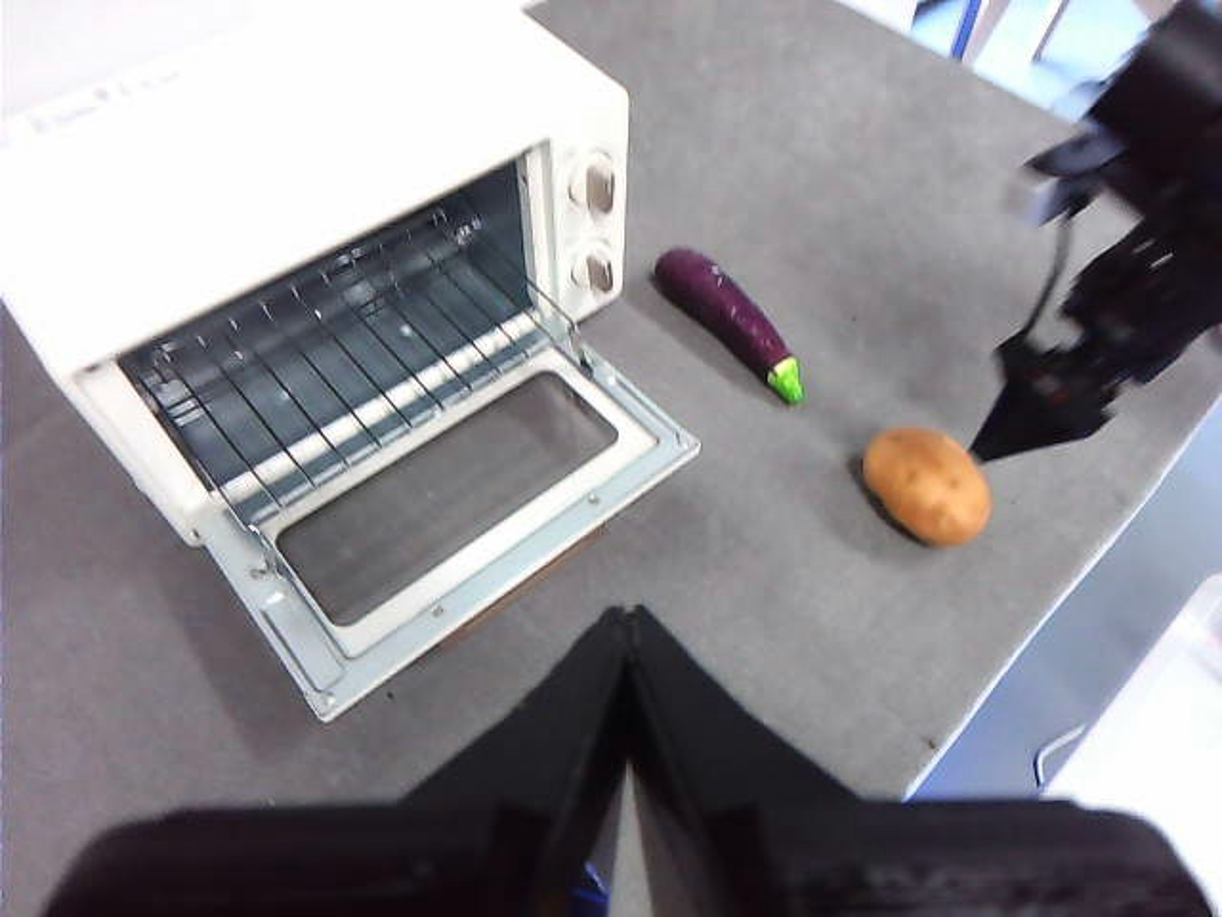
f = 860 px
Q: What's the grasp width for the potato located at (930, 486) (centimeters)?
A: 6.5 centimeters
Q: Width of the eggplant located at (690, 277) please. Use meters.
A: 0.038 meters
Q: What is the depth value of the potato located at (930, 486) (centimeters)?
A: 56.6 centimeters
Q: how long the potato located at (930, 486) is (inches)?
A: 3.6 inches
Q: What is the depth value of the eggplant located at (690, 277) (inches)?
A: 27.0 inches
